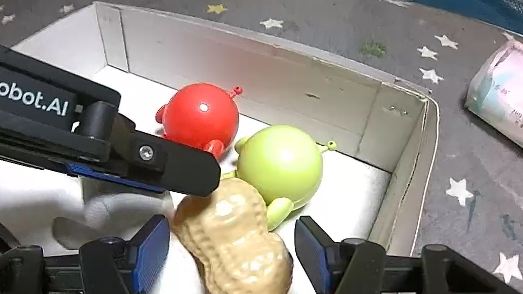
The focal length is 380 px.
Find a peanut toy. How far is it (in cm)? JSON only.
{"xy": [242, 263], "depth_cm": 16.1}
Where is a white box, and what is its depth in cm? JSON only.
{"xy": [282, 81], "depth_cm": 25.2}
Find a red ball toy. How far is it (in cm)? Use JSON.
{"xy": [201, 117], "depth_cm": 22.8}
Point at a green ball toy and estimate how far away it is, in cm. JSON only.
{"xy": [279, 162], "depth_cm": 19.3}
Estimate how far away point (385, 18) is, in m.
0.43
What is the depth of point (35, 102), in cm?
8.2
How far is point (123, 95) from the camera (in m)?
0.32
